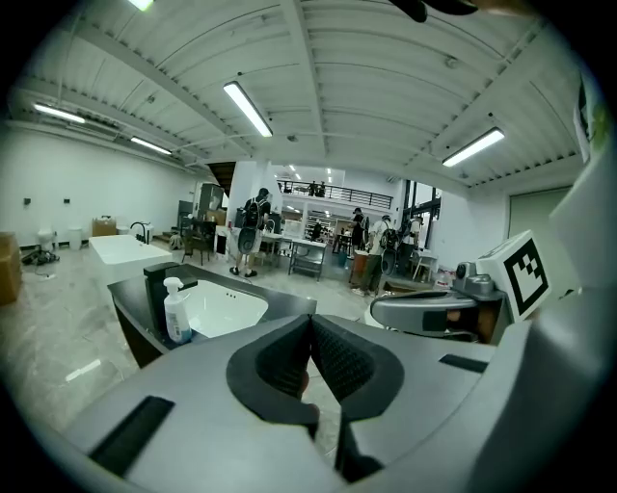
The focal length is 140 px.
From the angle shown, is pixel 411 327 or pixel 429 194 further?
pixel 429 194

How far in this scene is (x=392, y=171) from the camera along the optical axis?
300.4 centimetres

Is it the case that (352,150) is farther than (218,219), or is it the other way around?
(218,219)

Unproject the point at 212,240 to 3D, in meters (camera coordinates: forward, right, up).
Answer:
(3.549, -2.606, 0.153)

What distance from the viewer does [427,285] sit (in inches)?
126.28

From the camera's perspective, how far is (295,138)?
2.215 meters

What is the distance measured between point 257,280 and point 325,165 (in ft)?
10.173

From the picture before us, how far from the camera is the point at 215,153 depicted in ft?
11.487

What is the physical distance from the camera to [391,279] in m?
3.308

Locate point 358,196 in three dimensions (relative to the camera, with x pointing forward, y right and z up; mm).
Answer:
(4531, 1621, 1614)

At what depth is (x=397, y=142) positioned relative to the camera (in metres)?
2.165

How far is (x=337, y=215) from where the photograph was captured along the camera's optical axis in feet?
15.035

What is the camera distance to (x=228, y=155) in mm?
3494

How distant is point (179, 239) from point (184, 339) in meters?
4.410

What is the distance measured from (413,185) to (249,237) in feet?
18.826

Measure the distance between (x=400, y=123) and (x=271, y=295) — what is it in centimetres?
292.5

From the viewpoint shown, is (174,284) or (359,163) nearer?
(174,284)
